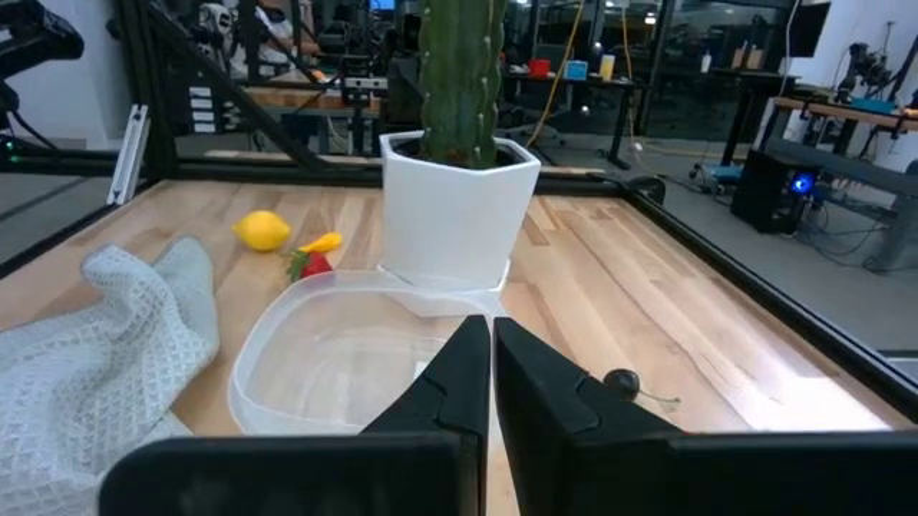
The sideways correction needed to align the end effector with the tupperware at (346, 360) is 9.3 cm to the left.
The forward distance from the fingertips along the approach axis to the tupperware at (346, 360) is 20.4 cm.
